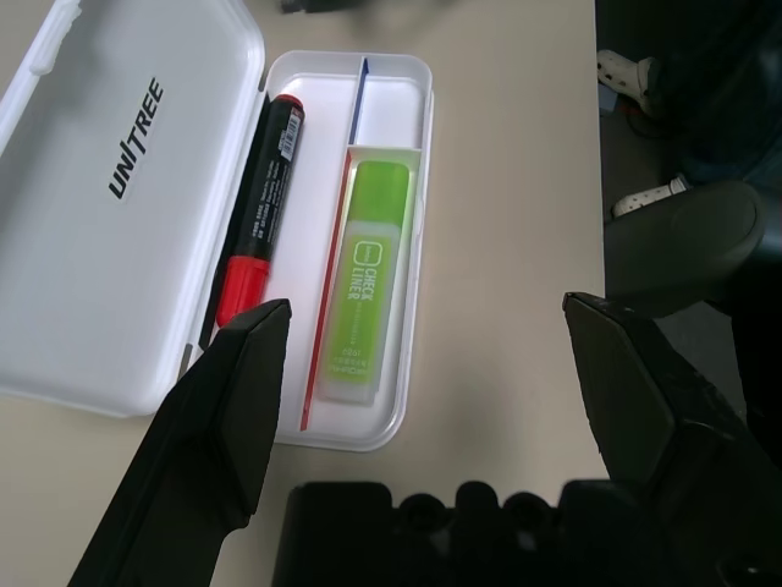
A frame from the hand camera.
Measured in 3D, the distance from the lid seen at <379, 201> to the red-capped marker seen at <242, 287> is 72 millimetres.
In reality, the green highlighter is 24 millimetres wide.
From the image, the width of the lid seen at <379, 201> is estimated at 25 millimetres.
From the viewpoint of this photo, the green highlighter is 197 millimetres away.
